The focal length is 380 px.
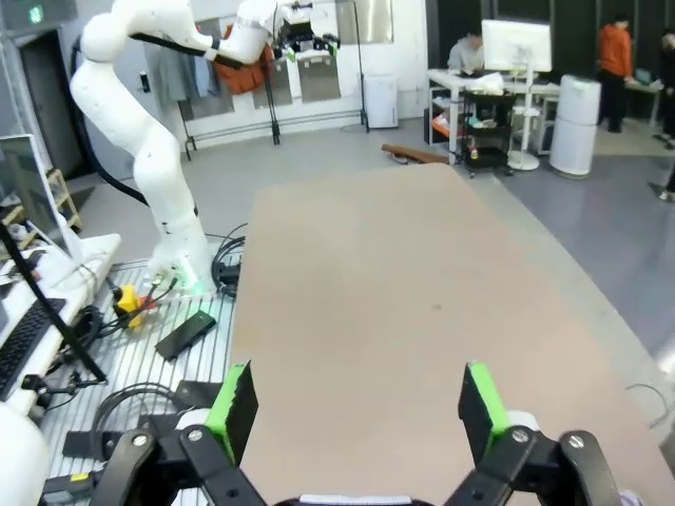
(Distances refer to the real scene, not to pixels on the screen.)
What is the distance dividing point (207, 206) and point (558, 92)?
3.144 meters

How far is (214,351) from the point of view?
0.804 metres

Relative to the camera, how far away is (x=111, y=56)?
24.02 inches

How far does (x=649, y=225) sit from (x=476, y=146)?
1.583 metres

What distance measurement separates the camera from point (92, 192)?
145.99 inches

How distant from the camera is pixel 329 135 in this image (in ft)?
12.949

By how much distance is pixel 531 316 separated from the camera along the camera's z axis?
1.967ft

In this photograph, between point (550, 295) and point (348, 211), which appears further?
point (348, 211)

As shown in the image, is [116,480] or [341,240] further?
[341,240]

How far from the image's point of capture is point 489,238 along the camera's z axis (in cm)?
78.9

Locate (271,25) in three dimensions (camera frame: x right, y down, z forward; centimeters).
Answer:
(-16.3, -57.2, 79.8)

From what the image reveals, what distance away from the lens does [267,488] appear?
0.416m

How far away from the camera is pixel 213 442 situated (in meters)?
0.091

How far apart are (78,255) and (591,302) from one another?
2.233 meters

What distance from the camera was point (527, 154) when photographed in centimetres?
316.1

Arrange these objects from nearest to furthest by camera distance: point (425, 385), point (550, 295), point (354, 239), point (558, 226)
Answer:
point (425, 385)
point (550, 295)
point (354, 239)
point (558, 226)

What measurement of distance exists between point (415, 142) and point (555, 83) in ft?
5.283

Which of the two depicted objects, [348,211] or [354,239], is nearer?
[354,239]

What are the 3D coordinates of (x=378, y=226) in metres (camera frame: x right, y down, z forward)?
(0.089, -0.082, 0.867)

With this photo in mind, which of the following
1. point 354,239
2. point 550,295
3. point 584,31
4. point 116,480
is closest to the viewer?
point 116,480

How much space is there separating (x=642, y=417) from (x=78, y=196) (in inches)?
191.63

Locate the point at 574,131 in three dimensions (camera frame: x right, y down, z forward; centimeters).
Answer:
(192.2, -107.0, 259.7)

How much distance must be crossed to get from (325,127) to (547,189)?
249.6cm
